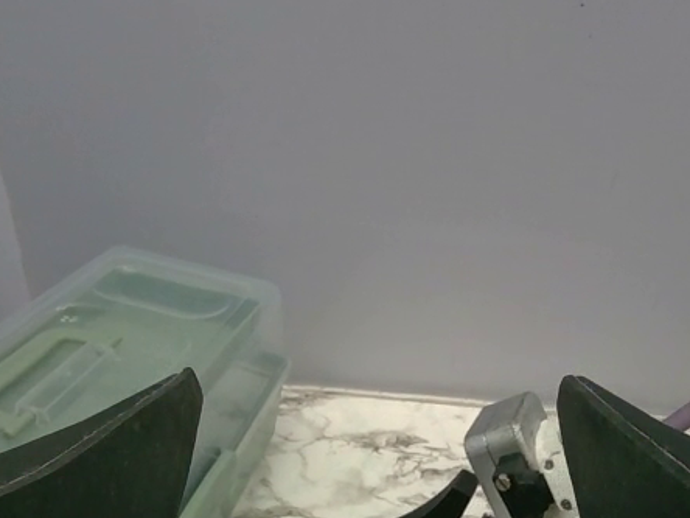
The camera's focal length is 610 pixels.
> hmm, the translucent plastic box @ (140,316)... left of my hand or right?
Left, that's it.
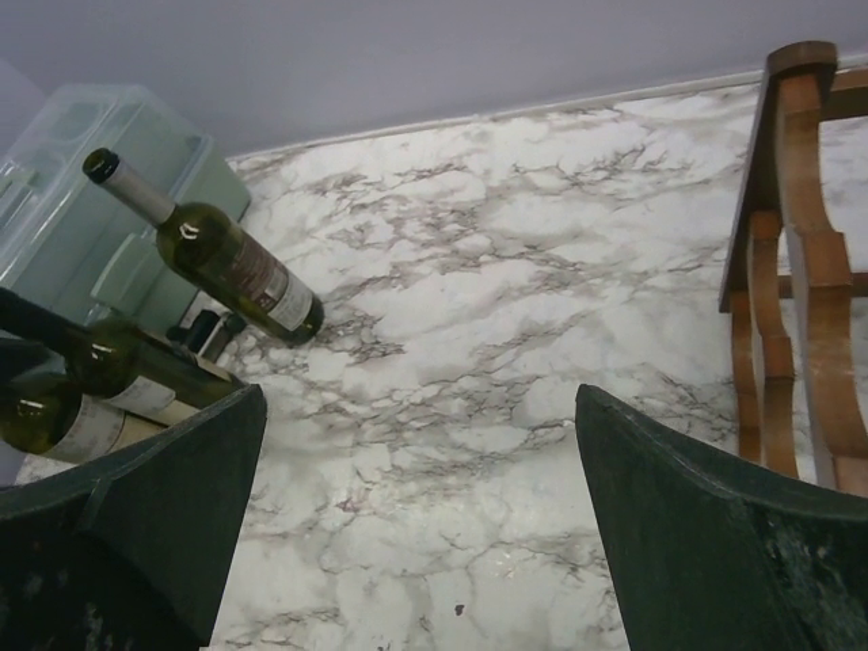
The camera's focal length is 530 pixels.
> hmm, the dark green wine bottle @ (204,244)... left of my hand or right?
Left, that's it.
